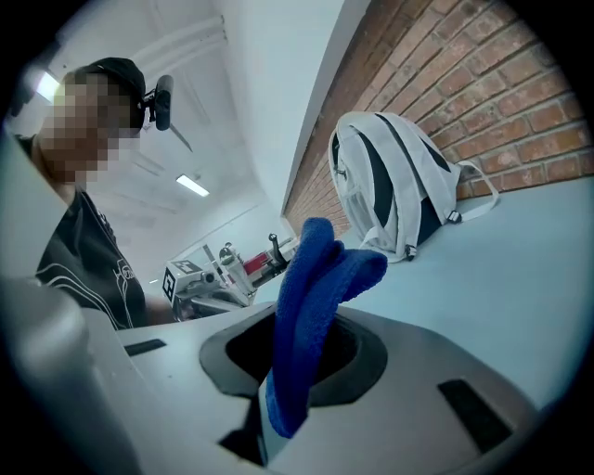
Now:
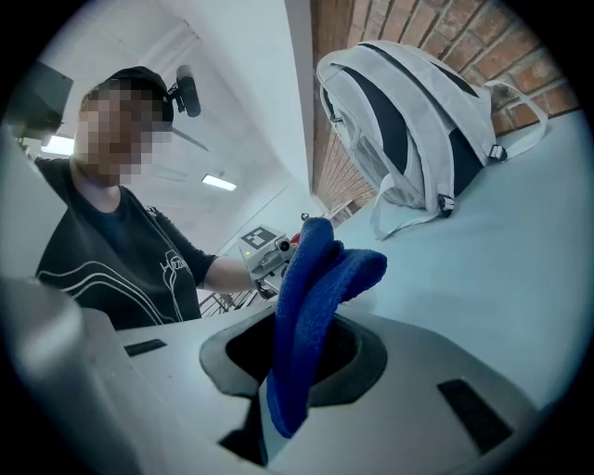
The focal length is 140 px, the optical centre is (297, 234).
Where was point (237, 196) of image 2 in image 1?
[206, 203]
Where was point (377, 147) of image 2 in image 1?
[368, 204]
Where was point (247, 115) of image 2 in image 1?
[239, 127]
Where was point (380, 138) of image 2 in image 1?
[373, 199]
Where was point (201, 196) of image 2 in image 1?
[172, 195]
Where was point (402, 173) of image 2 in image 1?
[383, 226]
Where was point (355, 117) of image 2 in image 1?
[357, 176]
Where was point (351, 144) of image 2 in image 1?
[346, 194]
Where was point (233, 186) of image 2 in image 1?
[205, 193]
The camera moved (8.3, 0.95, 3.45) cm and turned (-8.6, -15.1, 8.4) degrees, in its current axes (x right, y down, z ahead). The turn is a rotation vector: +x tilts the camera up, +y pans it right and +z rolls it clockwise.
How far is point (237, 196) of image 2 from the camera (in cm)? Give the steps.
Same point in image 1: (206, 203)
Lens distortion: too large to triangulate
Estimated depth ~ 413.1 cm
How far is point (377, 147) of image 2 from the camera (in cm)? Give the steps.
Same point in image 1: (368, 204)
Lens distortion: too large to triangulate
Estimated depth ~ 19.6 cm
